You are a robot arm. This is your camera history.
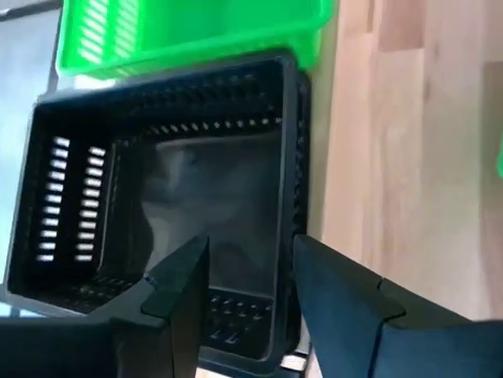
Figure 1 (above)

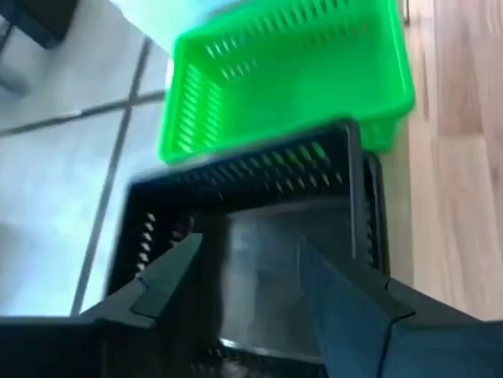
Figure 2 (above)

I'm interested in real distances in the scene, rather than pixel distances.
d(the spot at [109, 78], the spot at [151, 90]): 484 millimetres
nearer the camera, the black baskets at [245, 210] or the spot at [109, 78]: The black baskets at [245, 210]
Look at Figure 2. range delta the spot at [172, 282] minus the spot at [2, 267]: -2004 millimetres
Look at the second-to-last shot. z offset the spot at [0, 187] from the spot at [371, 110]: 1413 millimetres
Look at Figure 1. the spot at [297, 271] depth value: 102 millimetres
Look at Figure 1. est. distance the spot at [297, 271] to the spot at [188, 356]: 42 millimetres
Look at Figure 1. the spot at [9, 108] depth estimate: 1809 millimetres
